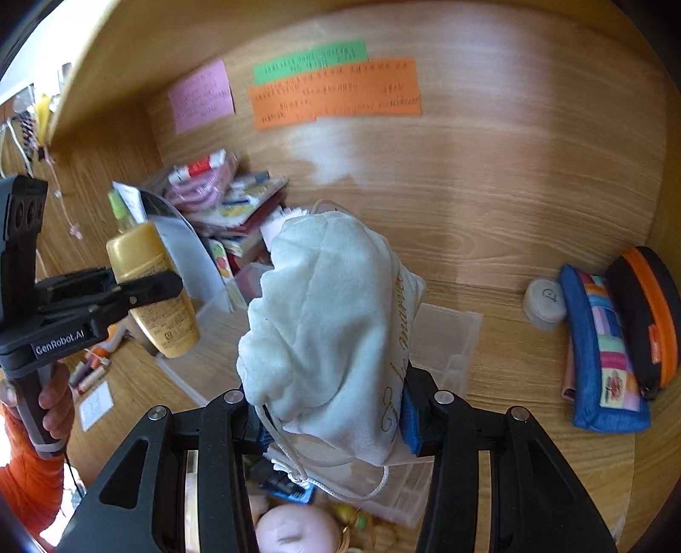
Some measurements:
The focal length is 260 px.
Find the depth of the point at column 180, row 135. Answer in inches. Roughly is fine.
Roughly 13 inches.
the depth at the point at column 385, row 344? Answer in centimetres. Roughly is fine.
Looks like 8 centimetres.
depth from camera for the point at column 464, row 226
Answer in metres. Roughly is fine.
Close to 0.27 metres.
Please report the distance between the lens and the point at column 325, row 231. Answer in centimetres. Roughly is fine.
Depth: 8 centimetres.
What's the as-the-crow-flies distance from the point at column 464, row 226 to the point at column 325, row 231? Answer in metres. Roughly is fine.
They're about 0.25 metres apart.
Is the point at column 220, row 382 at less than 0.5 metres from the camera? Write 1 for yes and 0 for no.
1
